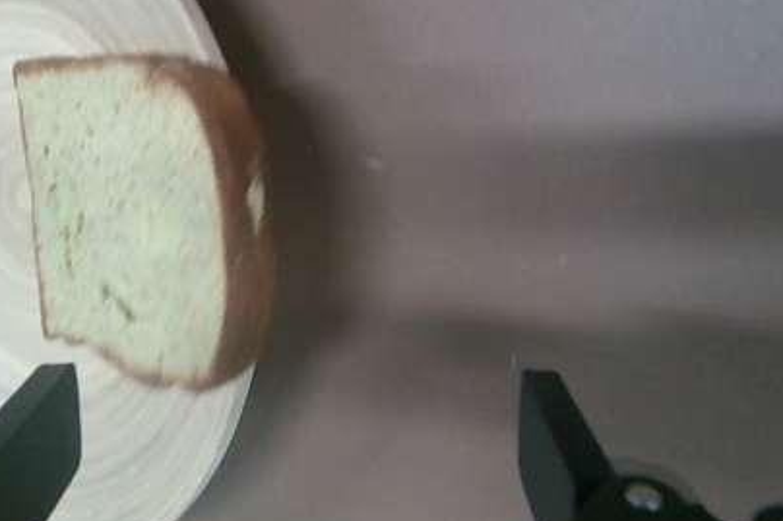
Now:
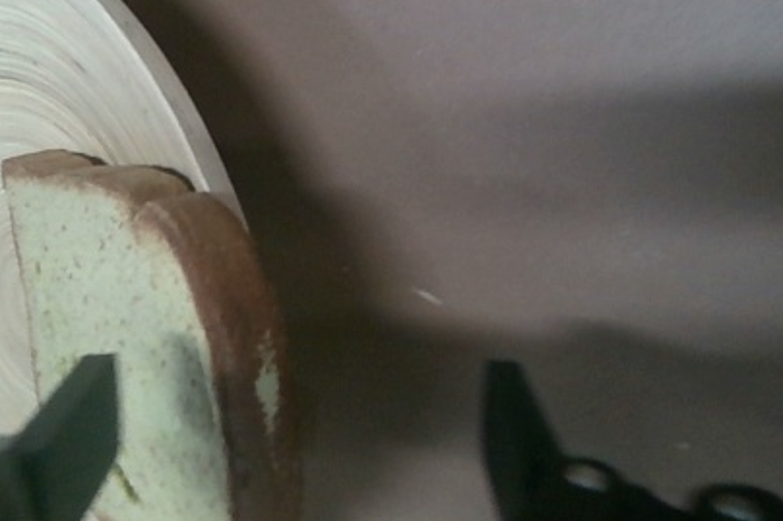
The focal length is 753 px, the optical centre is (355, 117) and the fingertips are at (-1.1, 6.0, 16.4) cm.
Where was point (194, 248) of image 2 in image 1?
[203, 91]
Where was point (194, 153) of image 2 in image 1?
[197, 34]
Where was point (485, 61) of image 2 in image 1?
out of view
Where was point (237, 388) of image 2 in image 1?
[233, 196]
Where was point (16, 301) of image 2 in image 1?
[14, 194]
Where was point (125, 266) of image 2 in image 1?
[139, 119]
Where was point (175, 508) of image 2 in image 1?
[175, 308]
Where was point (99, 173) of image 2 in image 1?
[112, 56]
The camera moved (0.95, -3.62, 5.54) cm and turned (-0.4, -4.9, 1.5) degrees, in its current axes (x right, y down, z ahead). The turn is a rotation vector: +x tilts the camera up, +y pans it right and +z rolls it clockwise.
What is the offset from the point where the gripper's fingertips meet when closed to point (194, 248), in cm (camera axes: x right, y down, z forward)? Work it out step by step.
Match in image 1: (203, 91)
Lens distortion: small
Corrected for the turn = (203, 91) rotated by (0.4, 4.9, -1.5) degrees = (268, 89)
Disparity in y = 89 - 248 = -159 px
Pixels from centre = 89 - 117 = -28 px
Depth = (focal length * move down - pixels from centre * move ahead) / disparity = (753 * (-3.62) - (-28) * 5.54) / (-159) = (-2725.86 - (-155.12)) / (-159) = -2570.74 / (-159) = 16.2 cm
Right of the camera = (x - centre x) * depth / focal length = (194 - 355) * 16.2 / 753 = -3.5 cm
Down from the camera = (y - centre y) * depth / focal length = (248 - 117) * 16.2 / 753 = 2.8 cm
Offset = (right, down, depth) - fingertips = (-3.5, 2.8, 16.2) - (-1.1, 6.0, 16.4) = (-2.4, -3.2, -0.2) cm
Is that point where the fingertips would close? no
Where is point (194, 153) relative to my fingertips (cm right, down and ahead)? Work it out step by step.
Match in image 1: (197, 34)
Lens distortion: small
Corrected for the turn = (197, 34) rotated by (0.4, 4.9, -1.5) degrees = (261, 33)
Disparity in y = 33 - 153 = -120 px
Pixels from centre = 33 - 117 = -84 px
Depth = (focal length * move down - pixels from centre * move ahead) / disparity = (753 * (-3.62) - (-84) * 5.54) / (-120) = (-2725.86 - (-465.36)) / (-120) = -2260.5 / (-120) = 18.8 cm
Right of the camera = (x - centre x) * depth / focal length = (194 - 355) * 18.8 / 753 = -4.0 cm
Down from the camera = (y - centre y) * depth / focal length = (153 - 117) * 18.8 / 753 = 0.9 cm
Offset = (right, down, depth) - fingertips = (-4.0, 0.9, 18.8) - (-1.1, 6.0, 16.4) = (-2.9, -5.1, 2.4) cm
Is that point where the fingertips would close? no
